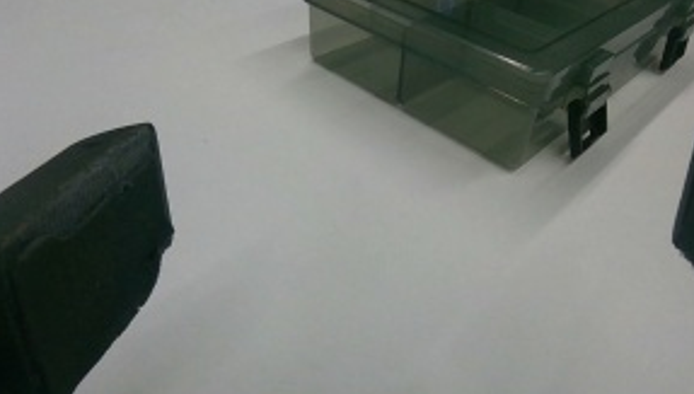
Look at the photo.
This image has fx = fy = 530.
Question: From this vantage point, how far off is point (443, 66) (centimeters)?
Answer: Maybe 20.4 cm.

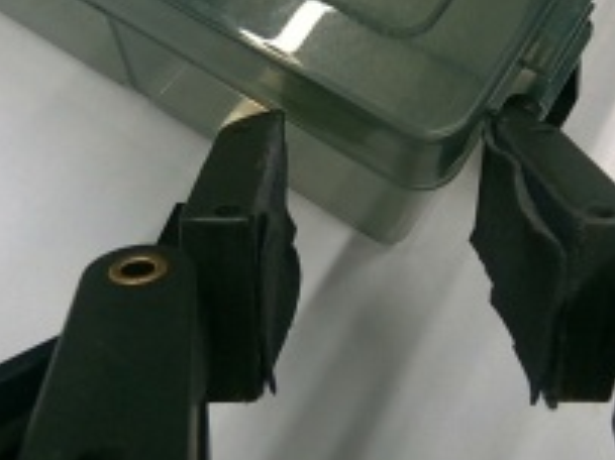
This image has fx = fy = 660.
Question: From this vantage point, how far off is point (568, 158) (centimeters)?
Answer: Maybe 8.5 cm.

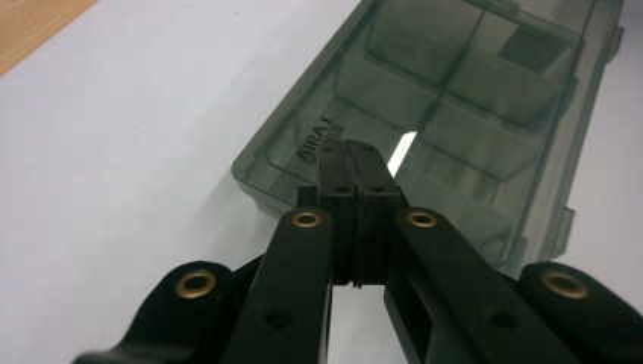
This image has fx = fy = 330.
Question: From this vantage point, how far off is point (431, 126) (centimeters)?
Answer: Maybe 20.3 cm.

